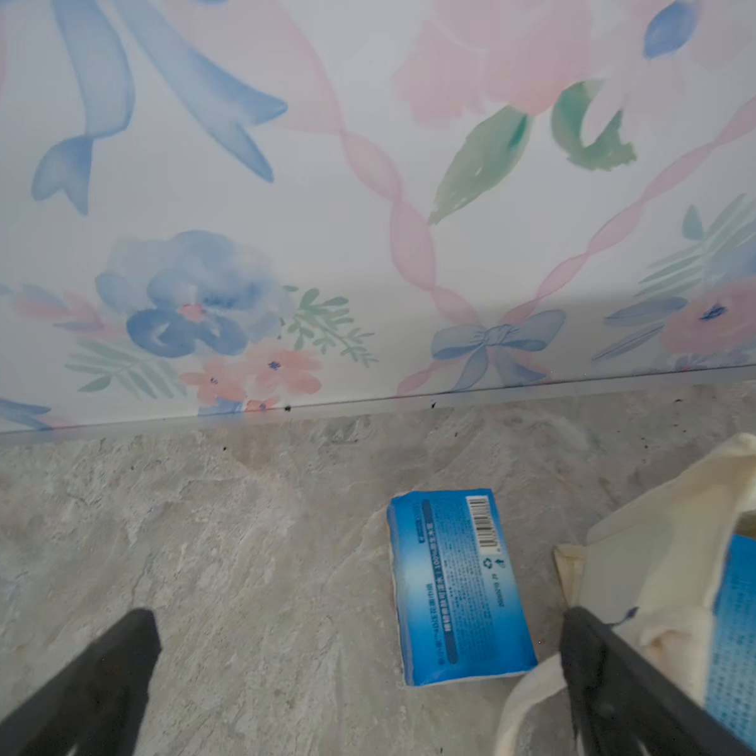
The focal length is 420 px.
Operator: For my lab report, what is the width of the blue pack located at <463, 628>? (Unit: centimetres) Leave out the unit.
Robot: 9.3
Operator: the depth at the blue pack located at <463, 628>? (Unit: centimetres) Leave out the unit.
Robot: 31.3
